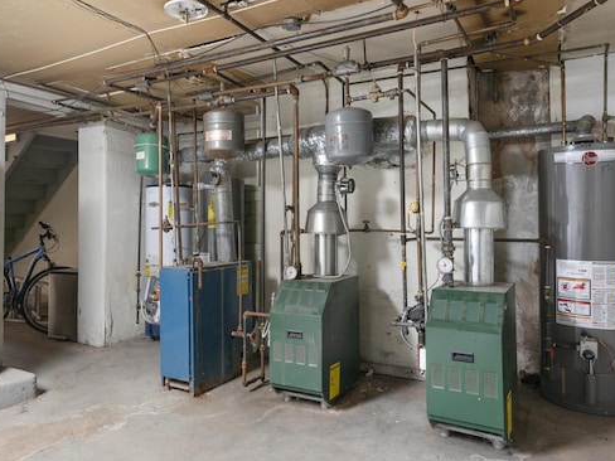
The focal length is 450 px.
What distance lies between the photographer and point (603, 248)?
2889 mm

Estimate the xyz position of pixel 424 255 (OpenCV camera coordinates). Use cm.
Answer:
(70, 15, 275)

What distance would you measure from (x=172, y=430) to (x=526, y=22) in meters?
3.31

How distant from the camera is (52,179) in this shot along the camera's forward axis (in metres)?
6.19

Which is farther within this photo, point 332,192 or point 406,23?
point 332,192

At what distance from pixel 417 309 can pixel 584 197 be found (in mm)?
1284

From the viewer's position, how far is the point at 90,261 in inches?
174

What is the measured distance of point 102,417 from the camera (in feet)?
9.09

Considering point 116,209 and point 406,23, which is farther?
point 116,209

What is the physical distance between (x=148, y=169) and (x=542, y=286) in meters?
3.15

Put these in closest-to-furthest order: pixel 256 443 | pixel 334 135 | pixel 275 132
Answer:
pixel 256 443 < pixel 334 135 < pixel 275 132

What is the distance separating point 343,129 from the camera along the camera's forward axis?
2.93 metres

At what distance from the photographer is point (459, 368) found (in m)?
2.44

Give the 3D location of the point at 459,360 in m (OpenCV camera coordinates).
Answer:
(0.80, 0.69, 2.44)

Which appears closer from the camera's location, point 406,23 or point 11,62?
point 406,23

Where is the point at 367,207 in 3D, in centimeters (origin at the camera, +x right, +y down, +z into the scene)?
(49, -19, 372)

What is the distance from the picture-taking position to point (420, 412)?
2912mm

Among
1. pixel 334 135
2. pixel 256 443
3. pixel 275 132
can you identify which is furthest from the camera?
pixel 275 132

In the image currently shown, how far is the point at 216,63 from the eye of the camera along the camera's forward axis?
134 inches

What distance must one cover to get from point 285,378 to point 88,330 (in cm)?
251

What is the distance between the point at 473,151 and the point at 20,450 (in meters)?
3.08

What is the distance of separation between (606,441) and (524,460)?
587mm

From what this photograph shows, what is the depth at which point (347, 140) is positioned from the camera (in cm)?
293
